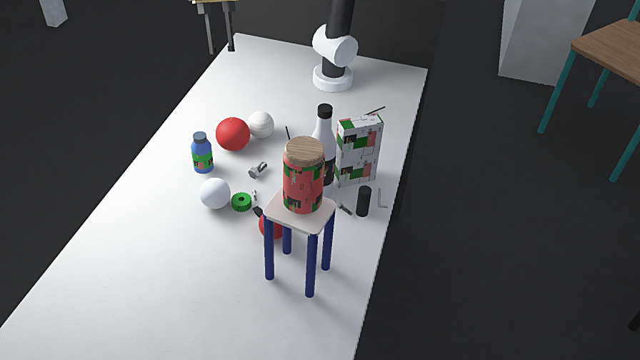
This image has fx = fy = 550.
What's the distance to the bolt at pixel (x=257, y=170) from the camera position?
A: 1.26 metres
B: 2.40 metres
C: 0.35 metres
D: 0.66 metres
A: 1.26 metres
What's the distance to the ball at pixel (x=261, y=124) from the camera position?
A: 1.33 metres
B: 2.53 metres
A: 1.33 metres
What's the distance to the gear at pixel (x=241, y=201) from the camera position?
A: 0.65 metres
B: 1.19 metres
B: 1.19 metres
What's the distance to pixel (x=438, y=283) from the camera position?
A: 1.91 metres
B: 2.81 metres
A: 1.91 metres
What's the distance to the box at pixel (x=358, y=149) from the camera position?
A: 1.20 metres
B: 2.61 metres
C: 0.26 metres
D: 0.55 metres
A: 1.20 metres
